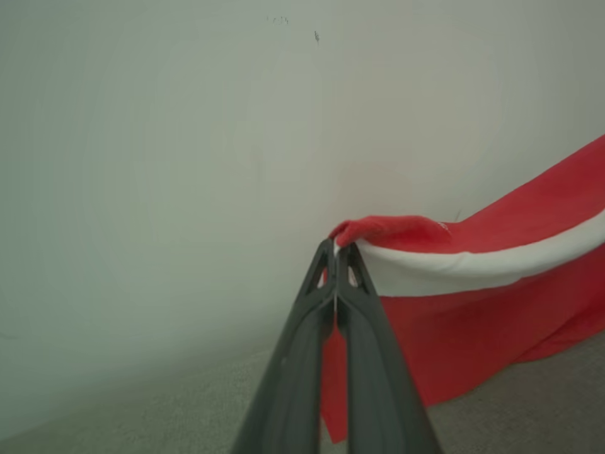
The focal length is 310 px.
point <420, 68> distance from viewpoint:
27.5 centimetres
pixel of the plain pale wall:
<117, 157>
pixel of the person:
not in frame
